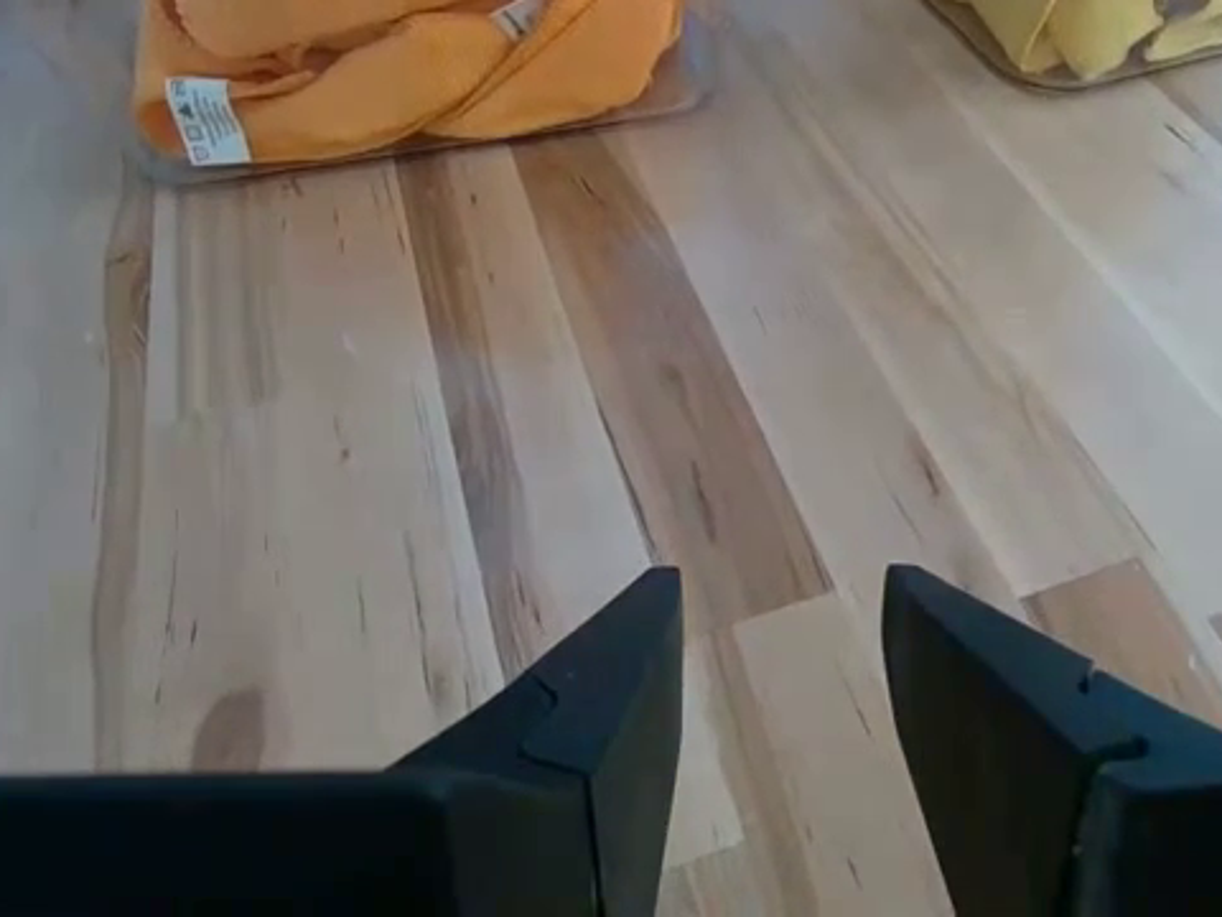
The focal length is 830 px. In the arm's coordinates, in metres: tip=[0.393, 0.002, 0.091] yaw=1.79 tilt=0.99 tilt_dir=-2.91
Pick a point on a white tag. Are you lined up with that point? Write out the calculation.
White tag: pixel (199, 98)
Spot straight below the gripper: (775, 800)
Offset right in the picture ≈ -0.197 m
Offset up in the picture ≈ 0.225 m
Picture right, in the arm's axes = (cos(yaw), sin(yaw)) = (cos(1.79), sin(1.79)) = (-0.217, 0.976)
Picture up, in the arm's axes = (-sin(yaw), cos(yaw)) = (-0.976, -0.217)
Move = offset right × picture right + offset up × picture up = -0.197 × (-0.217, 0.976) + 0.225 × (-0.976, -0.217) = (-0.177, -0.241) m
Target = tip + move = (0.393, 0.002) + (-0.177, -0.241) = (0.216, -0.239) m
Length of the move = √((-0.177)² + (-0.241)²) = 0.299 m
Lined up (within 0.02 m)? 0.299 ≥ 0.02, so no
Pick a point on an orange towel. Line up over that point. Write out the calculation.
Orange towel: pixel (357, 75)
Spot straight below the gripper: (775, 800)
Offset right in the picture ≈ -0.140 m
Offset up in the picture ≈ 0.234 m
Picture right, in the arm's axes = (cos(yaw), sin(yaw)) = (cos(1.79), sin(1.79)) = (-0.217, 0.976)
Picture up, in the arm's axes = (-sin(yaw), cos(yaw)) = (-0.976, -0.217)
Move = offset right × picture right + offset up × picture up = -0.140 × (-0.217, 0.976) + 0.234 × (-0.976, -0.217) = (-0.198, -0.187) m
Target = tip + move = (0.393, 0.002) + (-0.198, -0.187) = (0.195, -0.185) m
Length of the move = √((-0.198)² + (-0.187)²) = 0.272 m
Already lined up (within 0.02 m)? 0.272 ≥ 0.02, so no
